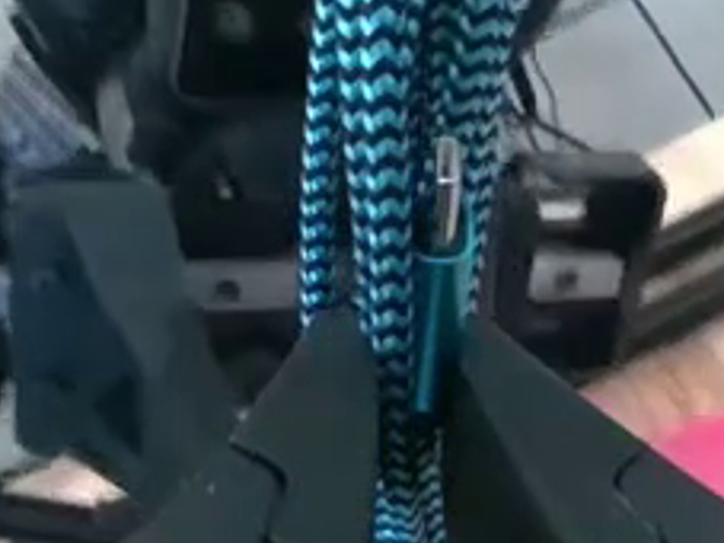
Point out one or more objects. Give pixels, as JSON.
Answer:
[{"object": "teal-and-black braided USB cable", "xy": [409, 241]}]

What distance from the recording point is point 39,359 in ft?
0.667

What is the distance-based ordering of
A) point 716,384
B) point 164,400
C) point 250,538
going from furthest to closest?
point 716,384
point 164,400
point 250,538

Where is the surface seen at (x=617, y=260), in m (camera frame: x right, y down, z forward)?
(0.060, -0.003, 0.249)

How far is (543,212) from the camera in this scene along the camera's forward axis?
239mm

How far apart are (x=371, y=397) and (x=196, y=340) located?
96 mm

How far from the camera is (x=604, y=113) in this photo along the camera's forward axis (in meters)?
2.675

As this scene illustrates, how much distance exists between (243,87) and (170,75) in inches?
0.65

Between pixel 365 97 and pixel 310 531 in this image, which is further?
pixel 365 97

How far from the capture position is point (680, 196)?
0.684 m

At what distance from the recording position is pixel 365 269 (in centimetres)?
9.7

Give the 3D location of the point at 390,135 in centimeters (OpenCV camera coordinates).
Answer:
(0.2, -1.2, 9.2)

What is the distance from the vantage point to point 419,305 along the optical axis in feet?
0.316

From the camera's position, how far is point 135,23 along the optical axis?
0.267 meters

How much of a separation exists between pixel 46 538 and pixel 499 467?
0.542 meters

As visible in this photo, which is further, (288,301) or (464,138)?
(288,301)

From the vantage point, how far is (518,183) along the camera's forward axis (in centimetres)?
23.2

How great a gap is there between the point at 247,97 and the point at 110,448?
82 millimetres
